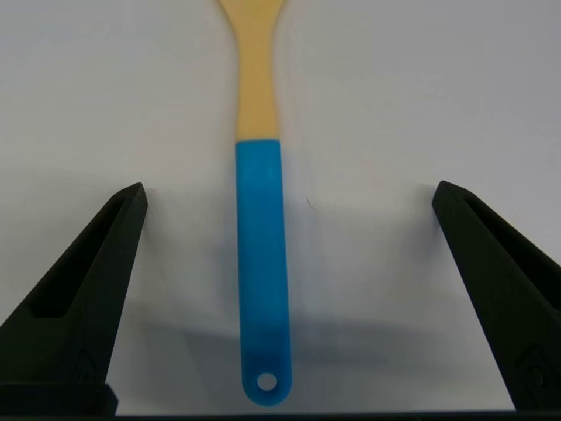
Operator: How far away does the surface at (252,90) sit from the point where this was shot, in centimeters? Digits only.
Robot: 11.7
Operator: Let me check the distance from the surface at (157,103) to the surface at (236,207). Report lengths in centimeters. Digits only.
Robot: 4.1
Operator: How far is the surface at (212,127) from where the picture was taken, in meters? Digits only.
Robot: 0.117
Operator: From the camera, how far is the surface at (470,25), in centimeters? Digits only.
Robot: 12.0
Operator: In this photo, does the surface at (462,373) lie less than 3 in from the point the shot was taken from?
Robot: no
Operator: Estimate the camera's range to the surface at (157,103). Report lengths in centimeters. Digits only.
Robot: 11.6
